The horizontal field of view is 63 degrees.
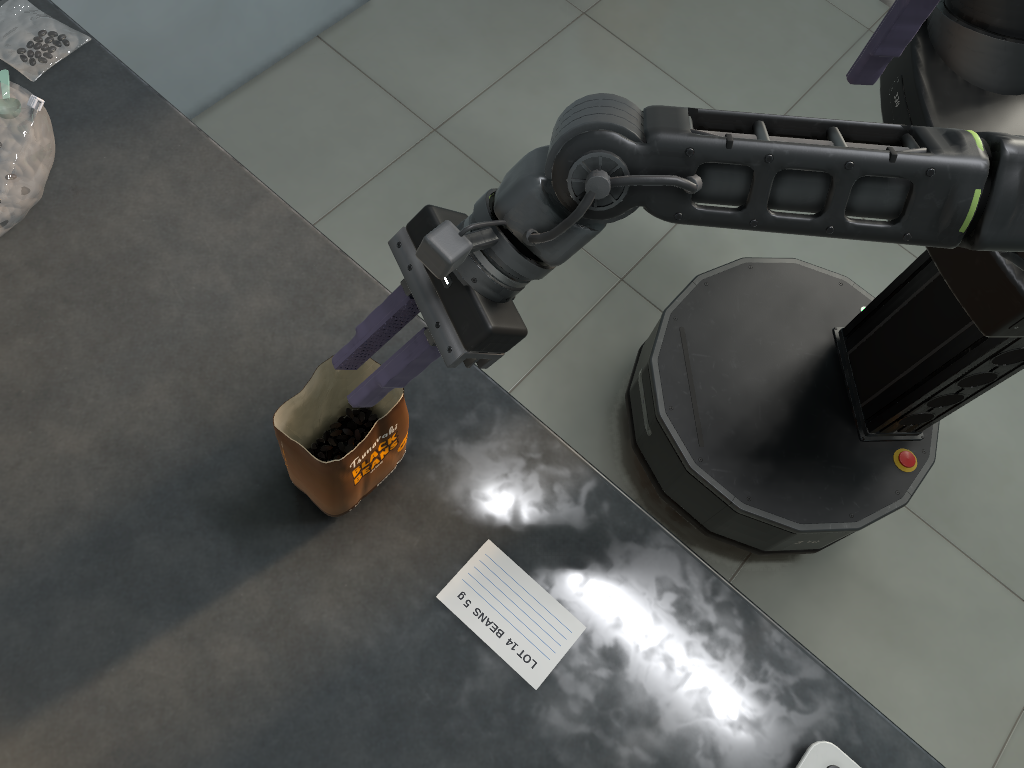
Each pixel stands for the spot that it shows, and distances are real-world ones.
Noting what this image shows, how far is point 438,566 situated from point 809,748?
0.384 meters

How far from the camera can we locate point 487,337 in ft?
1.873

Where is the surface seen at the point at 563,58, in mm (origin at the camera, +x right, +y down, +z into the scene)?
(138, -870, 2245)

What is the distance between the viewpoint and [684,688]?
801 millimetres

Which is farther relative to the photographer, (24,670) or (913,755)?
(913,755)

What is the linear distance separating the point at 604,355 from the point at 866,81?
1.195 metres

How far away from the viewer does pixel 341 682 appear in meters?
0.762

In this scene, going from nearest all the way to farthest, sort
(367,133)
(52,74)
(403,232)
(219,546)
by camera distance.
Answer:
(403,232)
(219,546)
(52,74)
(367,133)

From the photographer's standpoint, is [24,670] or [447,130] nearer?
[24,670]

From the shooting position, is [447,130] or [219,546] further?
[447,130]

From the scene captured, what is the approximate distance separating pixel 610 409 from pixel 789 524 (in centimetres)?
47.4

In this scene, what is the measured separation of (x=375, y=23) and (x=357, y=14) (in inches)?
2.15

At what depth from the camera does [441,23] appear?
7.340 feet

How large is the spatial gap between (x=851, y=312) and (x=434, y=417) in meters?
1.165

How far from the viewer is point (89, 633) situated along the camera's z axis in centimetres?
75.1

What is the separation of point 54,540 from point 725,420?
115.9 cm

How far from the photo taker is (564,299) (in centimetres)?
194.0

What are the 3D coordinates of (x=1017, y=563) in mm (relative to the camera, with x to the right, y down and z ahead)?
(1097, 389, 1822)

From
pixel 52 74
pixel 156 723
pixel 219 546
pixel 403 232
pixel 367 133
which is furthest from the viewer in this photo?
pixel 367 133

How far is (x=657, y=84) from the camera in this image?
2.252 metres

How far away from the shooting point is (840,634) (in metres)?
1.706

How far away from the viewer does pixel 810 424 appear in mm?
1607

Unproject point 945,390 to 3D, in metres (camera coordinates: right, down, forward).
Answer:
(0.730, 0.011, 1.415)
